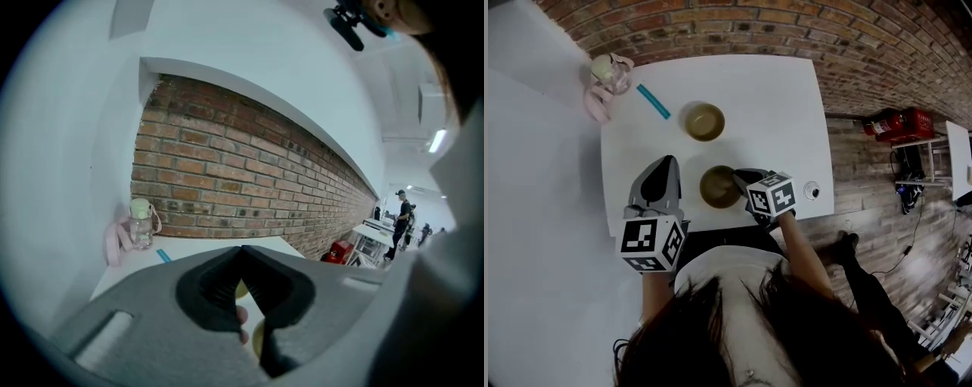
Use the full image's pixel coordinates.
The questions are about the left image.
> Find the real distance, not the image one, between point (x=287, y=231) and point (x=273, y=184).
361 mm
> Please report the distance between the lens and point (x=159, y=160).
382 mm
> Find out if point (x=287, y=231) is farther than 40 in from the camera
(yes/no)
no
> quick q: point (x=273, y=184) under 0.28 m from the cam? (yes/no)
no
